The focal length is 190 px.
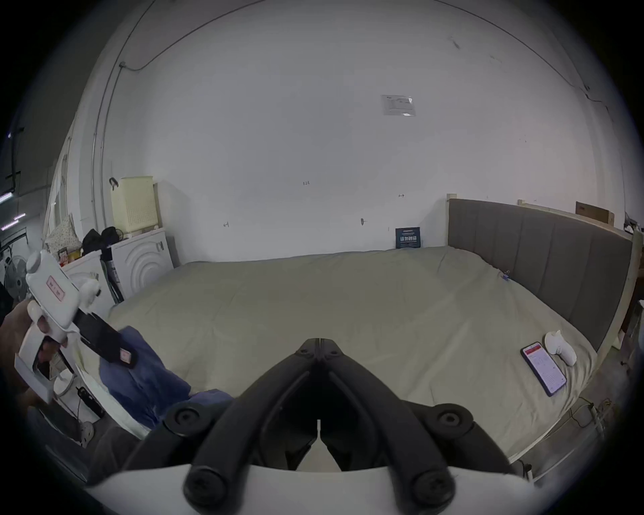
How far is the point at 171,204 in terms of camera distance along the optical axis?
1292mm

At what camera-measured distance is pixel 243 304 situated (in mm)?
658

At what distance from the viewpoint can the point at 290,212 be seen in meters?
1.227

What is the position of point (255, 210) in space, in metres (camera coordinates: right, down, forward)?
(-0.460, -0.328, 1.243)

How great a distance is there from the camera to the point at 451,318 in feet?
1.441

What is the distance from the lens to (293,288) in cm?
76.6

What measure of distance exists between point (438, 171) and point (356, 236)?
2.412 feet

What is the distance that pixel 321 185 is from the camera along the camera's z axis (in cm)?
115.9

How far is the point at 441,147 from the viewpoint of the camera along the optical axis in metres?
0.983

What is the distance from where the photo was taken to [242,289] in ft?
2.616

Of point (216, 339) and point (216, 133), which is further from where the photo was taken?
point (216, 133)

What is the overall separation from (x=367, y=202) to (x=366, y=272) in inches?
20.89

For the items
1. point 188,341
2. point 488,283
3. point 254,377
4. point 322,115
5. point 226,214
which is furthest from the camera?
point 226,214

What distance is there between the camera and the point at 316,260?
110.1 centimetres

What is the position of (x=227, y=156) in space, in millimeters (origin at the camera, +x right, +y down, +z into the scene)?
(-682, -729, 1143)

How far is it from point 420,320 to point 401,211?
2.858 ft

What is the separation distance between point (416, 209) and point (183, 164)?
182.3 cm

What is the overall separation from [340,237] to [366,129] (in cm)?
73.8

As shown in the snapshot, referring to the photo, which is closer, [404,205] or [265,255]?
[404,205]

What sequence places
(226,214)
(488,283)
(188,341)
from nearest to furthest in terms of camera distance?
(188,341), (488,283), (226,214)

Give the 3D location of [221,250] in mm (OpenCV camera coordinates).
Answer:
(-788, -59, 1361)

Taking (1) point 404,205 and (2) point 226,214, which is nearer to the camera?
(1) point 404,205

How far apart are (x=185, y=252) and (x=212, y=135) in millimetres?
1011
